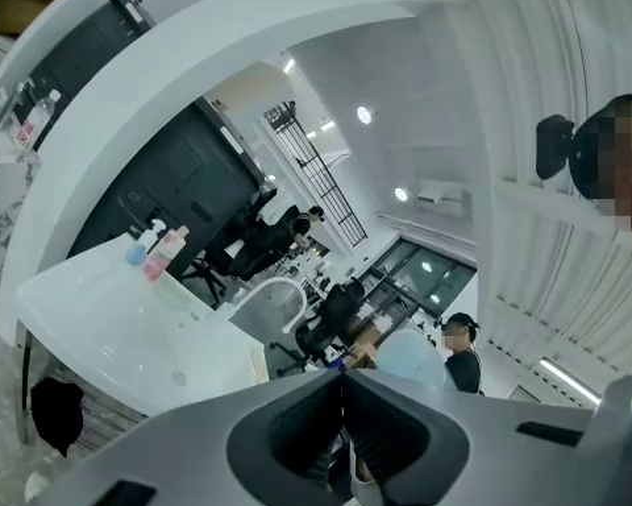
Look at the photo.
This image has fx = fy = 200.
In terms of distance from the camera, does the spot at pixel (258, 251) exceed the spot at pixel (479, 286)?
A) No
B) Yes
A
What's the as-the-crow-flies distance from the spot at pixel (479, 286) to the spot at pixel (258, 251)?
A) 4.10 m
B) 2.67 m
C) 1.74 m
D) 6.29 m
B
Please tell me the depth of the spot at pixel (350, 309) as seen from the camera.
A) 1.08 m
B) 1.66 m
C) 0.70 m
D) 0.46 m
B
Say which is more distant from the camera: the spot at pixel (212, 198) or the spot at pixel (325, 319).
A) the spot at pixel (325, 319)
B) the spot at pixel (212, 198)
A
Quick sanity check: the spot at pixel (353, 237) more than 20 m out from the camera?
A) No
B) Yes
A
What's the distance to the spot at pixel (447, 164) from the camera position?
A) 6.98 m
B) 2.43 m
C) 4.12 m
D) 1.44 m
C
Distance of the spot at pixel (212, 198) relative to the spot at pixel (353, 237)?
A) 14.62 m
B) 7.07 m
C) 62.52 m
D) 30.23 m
B
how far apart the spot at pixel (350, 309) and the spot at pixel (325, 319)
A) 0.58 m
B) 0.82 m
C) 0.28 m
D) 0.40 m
C
